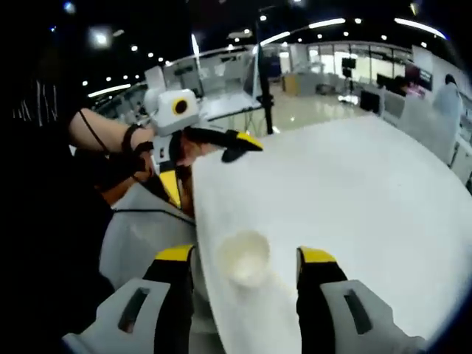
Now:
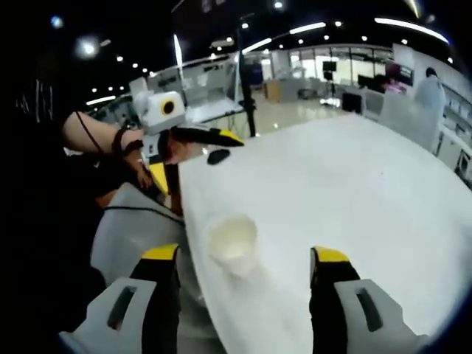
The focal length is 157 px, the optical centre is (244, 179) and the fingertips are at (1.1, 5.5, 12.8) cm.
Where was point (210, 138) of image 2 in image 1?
[226, 140]
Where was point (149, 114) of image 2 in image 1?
[160, 114]
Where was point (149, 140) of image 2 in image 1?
[160, 142]
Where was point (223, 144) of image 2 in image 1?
[240, 147]
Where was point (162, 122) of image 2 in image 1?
[174, 123]
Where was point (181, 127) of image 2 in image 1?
[195, 127]
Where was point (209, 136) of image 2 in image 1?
[225, 139]
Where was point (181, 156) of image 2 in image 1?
[195, 156]
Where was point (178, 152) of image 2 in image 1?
[191, 152]
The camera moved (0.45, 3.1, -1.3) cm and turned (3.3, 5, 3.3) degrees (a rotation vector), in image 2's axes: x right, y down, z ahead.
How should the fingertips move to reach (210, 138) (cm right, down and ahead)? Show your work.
Match in image 1: (226, 140)
Lens distortion: too large to triangulate
Depth ~ 27.2 cm
Right of the camera ~ -6.1 cm
Down from the camera ~ -7.5 cm
Offset = (right, down, depth) - fingertips = (-6.1, -7.5, 27.2) - (1.1, 5.5, 12.8) = (-7.2, -13.0, 14.4) cm
If I closed now, would that point be between the fingertips? no
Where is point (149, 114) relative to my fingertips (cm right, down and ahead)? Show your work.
Match in image 1: (160, 114)
Lens distortion: too large to triangulate
Depth ~ 20.5 cm
Right of the camera ~ -15.4 cm
Down from the camera ~ -10.6 cm
Offset = (right, down, depth) - fingertips = (-15.4, -10.6, 20.5) - (1.1, 5.5, 12.8) = (-16.5, -16.1, 7.7) cm
If I closed now, would that point be between the fingertips? no
